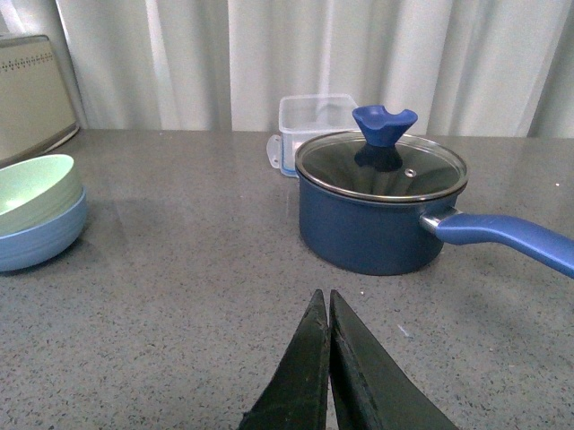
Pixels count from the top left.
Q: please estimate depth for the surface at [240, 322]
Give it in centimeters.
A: 29.8 cm
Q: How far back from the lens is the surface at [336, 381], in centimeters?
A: 8.2 cm
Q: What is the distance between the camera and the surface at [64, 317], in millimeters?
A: 303 mm
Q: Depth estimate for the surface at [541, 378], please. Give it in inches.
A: 10.0 in
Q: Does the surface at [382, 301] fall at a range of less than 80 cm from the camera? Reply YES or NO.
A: YES
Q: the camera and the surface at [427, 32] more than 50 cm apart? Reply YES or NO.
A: YES
